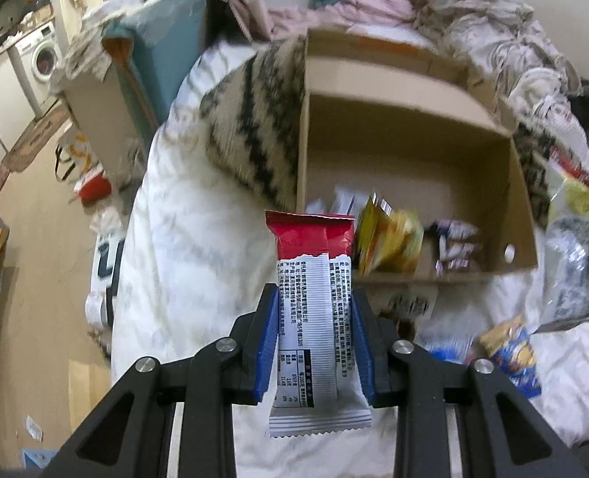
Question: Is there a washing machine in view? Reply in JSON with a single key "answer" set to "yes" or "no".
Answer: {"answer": "yes"}

Question: Farther one, the bed seen at [205, 251] or the yellow packet seen at [389, 243]? Answer in a sentence.
Answer: Seen from the camera, of the bed seen at [205, 251] and the yellow packet seen at [389, 243] the further one is the bed.

Question: Which one is more in the foreground, the long red-and-white snack bar seen at [315, 318] or the point seen at [254, 128]? Answer in a sentence.
Answer: Of the long red-and-white snack bar seen at [315, 318] and the point seen at [254, 128], the camera is closer to the long red-and-white snack bar.

Question: Which is further into the scene, the blue-and-yellow packet seen at [512, 358] or pixel [199, 188]? Answer in a sentence.
Answer: Between the blue-and-yellow packet seen at [512, 358] and pixel [199, 188], the object deeper in the scene is pixel [199, 188].

Question: In this photo, does pixel [159, 29] lie less than 60 cm from the point the shot was taken from?
Answer: yes

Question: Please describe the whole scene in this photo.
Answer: A black gripper is holding up a red and silver packet, its printed label and barcode facing the camera. Behind it, an open cardboard box with a few packets inside rests on a white patterned sheet, with more packets and rumpled fabric around it. The floor of a cluttered room shows on the left, with a white front-loading washing machine in the far corner.

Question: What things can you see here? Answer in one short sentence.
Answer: I can see a black gripper, several shiny packets, an open cardboard box, a white patterned sheet, rumpled fabrics and a washing machine.

